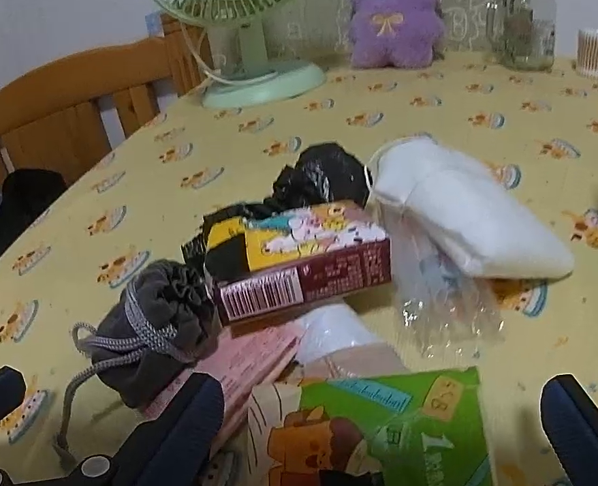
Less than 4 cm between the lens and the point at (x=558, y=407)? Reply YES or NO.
NO
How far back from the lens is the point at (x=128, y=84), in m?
0.747 m
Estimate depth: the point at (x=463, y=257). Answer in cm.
15.5 cm
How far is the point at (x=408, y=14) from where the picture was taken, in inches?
19.8 in
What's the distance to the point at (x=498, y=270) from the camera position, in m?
0.149 m
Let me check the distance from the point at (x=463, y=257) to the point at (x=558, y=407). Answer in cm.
7.8 cm
